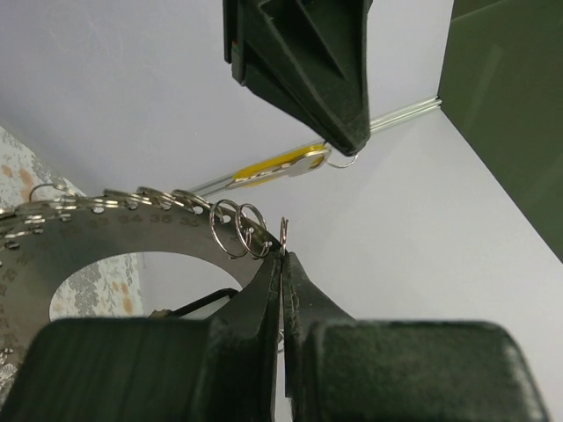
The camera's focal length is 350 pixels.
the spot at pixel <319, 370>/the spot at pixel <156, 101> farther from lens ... The spot at pixel <156, 101>.
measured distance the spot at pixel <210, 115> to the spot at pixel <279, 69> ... 663 mm.
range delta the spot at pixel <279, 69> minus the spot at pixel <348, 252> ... -657 mm.
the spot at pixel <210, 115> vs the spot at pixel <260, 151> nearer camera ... The spot at pixel <210, 115>.
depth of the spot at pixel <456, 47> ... 1406 mm.
